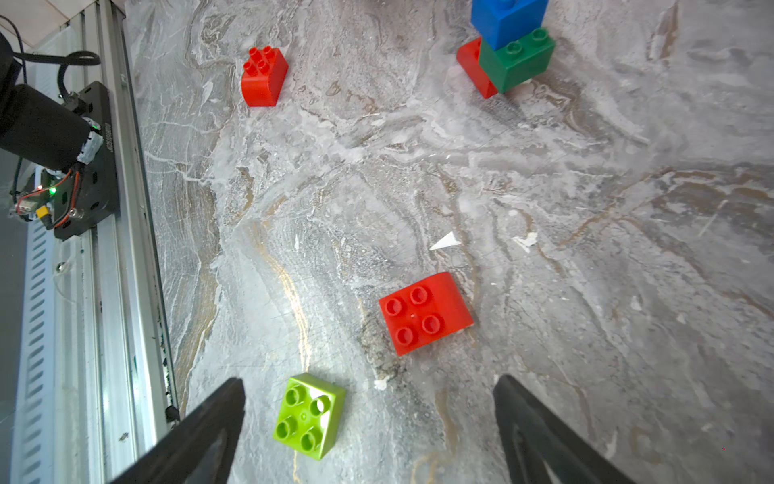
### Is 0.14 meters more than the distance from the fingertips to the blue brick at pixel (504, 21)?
no

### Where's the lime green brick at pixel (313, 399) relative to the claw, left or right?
left

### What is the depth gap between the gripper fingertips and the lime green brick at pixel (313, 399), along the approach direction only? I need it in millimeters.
39

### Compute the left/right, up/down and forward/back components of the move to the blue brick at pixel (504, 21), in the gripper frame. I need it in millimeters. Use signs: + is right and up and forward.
77, 124, 135

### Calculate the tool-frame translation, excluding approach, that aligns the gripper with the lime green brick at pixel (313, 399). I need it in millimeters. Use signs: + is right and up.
-35, -60

